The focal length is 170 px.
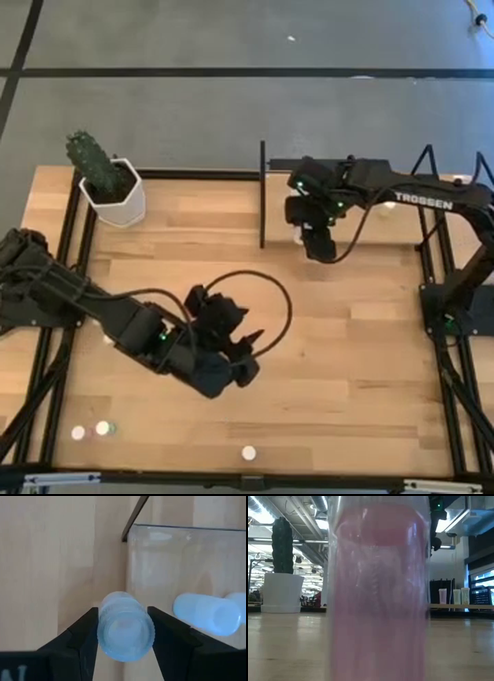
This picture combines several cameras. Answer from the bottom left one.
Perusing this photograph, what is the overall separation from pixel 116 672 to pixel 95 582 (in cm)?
13.2

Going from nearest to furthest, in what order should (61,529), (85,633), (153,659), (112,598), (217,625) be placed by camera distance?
1. (85,633)
2. (112,598)
3. (217,625)
4. (153,659)
5. (61,529)

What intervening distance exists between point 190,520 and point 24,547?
23.7 centimetres

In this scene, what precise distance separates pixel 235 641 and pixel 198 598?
0.094m

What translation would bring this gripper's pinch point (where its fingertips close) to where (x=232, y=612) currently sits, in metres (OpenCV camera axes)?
(0.089, 0.001, 0.035)

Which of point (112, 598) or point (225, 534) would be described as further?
point (225, 534)

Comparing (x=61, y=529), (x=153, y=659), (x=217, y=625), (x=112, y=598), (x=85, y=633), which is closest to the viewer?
(x=85, y=633)

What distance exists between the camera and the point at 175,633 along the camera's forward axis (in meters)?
0.076

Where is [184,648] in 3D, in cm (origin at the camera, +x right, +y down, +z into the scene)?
(2.4, 2.4, 6.8)

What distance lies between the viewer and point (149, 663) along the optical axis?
0.200m

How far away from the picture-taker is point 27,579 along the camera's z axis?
0.218m

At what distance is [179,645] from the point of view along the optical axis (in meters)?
0.072

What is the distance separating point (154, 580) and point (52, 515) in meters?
0.162

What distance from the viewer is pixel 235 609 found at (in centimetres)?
14.5

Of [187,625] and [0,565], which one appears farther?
[0,565]

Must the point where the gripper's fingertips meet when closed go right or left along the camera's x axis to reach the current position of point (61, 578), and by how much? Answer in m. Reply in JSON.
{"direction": "left", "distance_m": 0.085}

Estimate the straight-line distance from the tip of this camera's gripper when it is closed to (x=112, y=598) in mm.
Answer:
15

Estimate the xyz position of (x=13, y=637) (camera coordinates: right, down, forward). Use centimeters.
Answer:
(-15.2, 6.7, 21.8)

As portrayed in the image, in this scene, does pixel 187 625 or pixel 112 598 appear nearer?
pixel 187 625

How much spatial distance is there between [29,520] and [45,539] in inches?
1.30

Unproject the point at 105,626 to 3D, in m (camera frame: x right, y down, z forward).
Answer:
(-0.009, 0.020, 0.087)

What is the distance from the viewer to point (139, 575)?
19.5 centimetres

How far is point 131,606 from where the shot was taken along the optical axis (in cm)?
9.4

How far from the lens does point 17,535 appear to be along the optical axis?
0.215 m

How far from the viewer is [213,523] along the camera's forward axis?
0.254 m

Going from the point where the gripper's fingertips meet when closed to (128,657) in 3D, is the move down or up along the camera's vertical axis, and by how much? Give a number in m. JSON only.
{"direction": "down", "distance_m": 0.018}

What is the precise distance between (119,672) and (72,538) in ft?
0.655
